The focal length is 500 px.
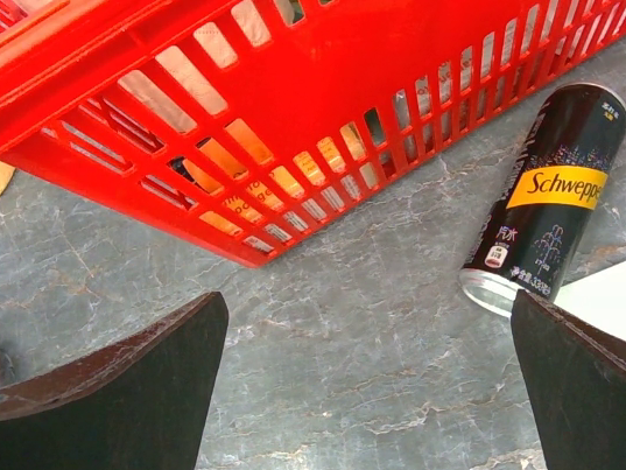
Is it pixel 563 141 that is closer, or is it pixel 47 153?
pixel 47 153

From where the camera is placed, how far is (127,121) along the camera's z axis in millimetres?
222

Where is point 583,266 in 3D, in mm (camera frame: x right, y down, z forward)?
(175, 20, 306)

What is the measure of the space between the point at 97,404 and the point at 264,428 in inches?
10.48

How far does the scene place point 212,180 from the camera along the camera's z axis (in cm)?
26.9

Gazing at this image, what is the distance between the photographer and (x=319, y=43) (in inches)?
8.34

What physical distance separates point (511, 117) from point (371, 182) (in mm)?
122

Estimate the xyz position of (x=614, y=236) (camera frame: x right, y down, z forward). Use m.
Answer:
(0.198, 0.000, 0.307)

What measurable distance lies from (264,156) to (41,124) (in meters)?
0.125

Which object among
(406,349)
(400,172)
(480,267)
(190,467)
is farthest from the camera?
(400,172)

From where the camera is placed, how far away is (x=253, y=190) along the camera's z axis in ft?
0.940

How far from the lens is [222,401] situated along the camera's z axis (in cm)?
34.7

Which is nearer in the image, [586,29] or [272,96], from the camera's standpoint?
[272,96]

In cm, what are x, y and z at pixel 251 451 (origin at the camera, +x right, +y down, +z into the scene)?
(-3.9, 14.0, 32.8)

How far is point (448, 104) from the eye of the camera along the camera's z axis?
0.302 meters

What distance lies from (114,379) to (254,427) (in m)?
0.264

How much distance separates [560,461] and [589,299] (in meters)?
0.225

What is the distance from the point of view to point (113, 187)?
0.222 meters

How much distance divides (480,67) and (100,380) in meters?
0.267

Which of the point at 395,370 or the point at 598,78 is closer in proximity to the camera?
the point at 395,370

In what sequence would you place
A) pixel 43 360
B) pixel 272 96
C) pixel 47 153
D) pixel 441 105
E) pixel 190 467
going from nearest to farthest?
1. pixel 190 467
2. pixel 47 153
3. pixel 272 96
4. pixel 441 105
5. pixel 43 360

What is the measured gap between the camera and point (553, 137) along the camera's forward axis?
0.291 m

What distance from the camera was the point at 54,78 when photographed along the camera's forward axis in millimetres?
157
